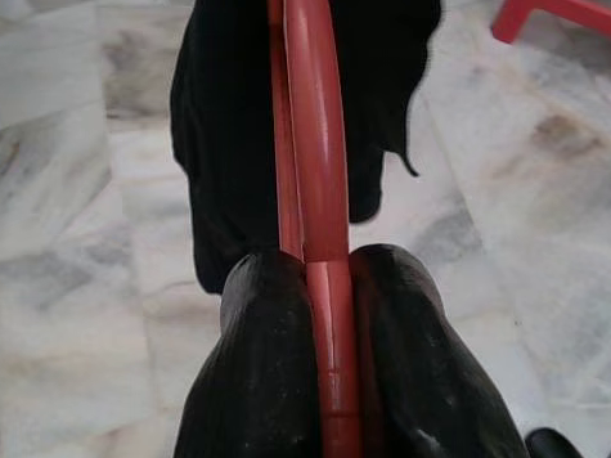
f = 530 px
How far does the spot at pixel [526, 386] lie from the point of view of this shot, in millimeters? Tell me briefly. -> The camera is separated from the spot at pixel [526, 386] by 767 mm.
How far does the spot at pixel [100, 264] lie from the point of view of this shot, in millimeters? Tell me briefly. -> The camera is separated from the spot at pixel [100, 264] by 898 mm.
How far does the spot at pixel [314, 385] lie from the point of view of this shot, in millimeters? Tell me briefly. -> The camera is separated from the spot at pixel [314, 385] by 62 mm.
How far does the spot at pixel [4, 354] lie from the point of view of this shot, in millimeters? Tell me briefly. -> The camera is separated from the spot at pixel [4, 354] by 853 mm.
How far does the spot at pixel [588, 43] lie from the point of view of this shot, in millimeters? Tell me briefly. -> The camera is separated from the spot at pixel [588, 43] by 1029 mm.
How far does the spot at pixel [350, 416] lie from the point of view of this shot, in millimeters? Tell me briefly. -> The camera is separated from the spot at pixel [350, 416] by 71 mm.
